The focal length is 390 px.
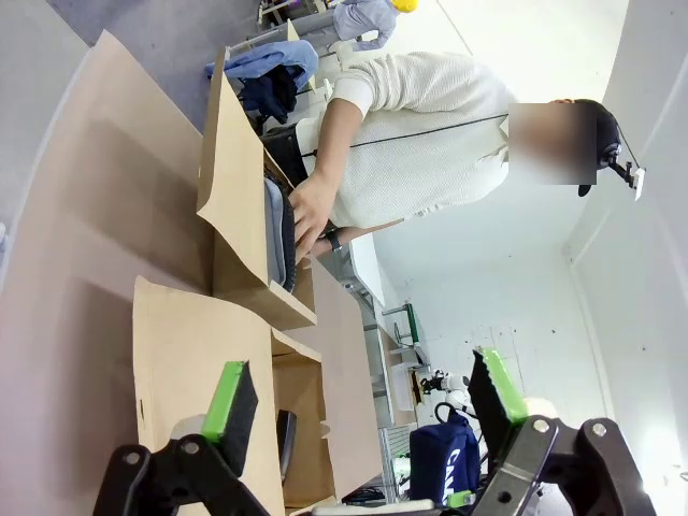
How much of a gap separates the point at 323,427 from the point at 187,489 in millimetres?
528

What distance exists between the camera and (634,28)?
204.2 cm

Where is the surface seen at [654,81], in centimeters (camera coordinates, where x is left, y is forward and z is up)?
(-239.9, 207.1, 141.1)

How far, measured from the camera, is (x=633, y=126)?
250.6 cm

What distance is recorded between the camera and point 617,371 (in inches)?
124.43

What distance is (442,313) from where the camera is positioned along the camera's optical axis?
162.26 inches

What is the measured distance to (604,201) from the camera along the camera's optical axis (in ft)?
10.559

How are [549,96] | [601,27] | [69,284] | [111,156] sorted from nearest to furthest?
[69,284], [111,156], [601,27], [549,96]

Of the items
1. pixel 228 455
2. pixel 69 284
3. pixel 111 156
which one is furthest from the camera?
pixel 111 156

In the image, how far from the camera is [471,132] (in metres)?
0.861

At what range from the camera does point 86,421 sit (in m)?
0.260

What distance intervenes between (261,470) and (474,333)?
152.95 inches

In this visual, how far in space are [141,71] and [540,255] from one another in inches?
176.31

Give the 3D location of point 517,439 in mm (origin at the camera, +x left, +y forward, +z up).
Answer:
(-44, 85, -44)

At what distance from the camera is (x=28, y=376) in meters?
0.217

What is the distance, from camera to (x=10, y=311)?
0.215 metres

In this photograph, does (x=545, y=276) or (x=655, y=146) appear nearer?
(x=655, y=146)

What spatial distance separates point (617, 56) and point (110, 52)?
366.2cm

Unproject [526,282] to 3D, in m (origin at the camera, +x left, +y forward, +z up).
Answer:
(-2.026, 4.012, -0.205)

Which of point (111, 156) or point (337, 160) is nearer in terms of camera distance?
point (111, 156)

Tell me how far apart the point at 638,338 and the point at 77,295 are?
3965mm

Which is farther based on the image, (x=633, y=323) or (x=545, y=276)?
(x=545, y=276)

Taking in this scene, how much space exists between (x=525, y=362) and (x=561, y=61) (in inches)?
113.41
